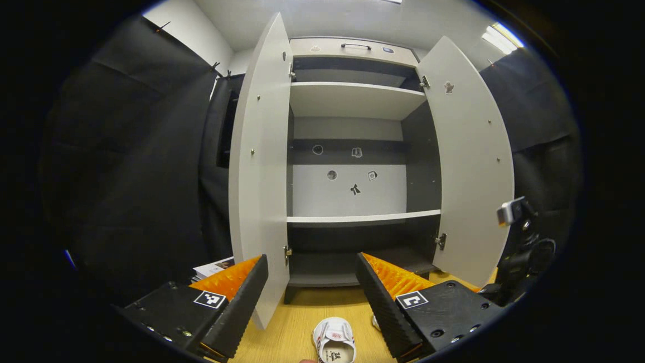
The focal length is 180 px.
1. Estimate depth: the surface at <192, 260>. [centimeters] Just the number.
61.5
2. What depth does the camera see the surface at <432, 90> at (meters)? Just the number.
0.399
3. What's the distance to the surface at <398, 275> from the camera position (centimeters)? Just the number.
9.9
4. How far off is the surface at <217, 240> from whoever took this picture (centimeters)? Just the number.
78.5
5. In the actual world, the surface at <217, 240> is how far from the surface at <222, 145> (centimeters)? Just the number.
83.2
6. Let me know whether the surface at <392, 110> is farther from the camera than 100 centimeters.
no
